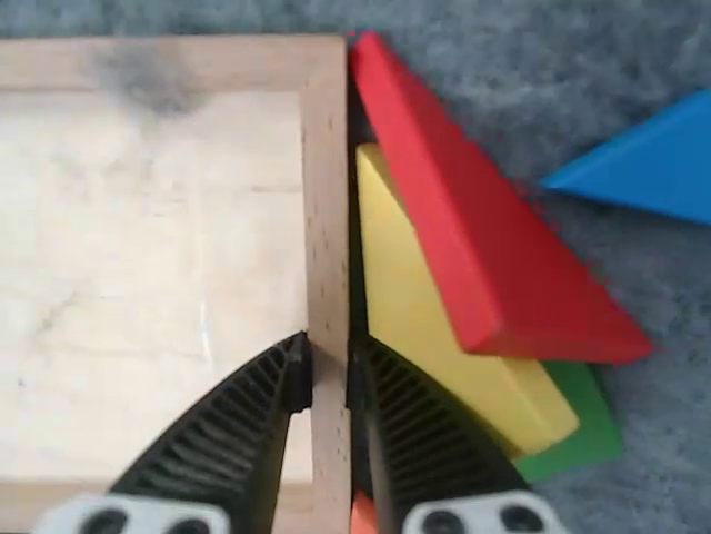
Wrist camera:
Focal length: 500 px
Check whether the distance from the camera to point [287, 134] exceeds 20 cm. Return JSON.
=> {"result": true}
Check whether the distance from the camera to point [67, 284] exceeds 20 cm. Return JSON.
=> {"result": true}
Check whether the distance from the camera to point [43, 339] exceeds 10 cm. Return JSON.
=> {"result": true}
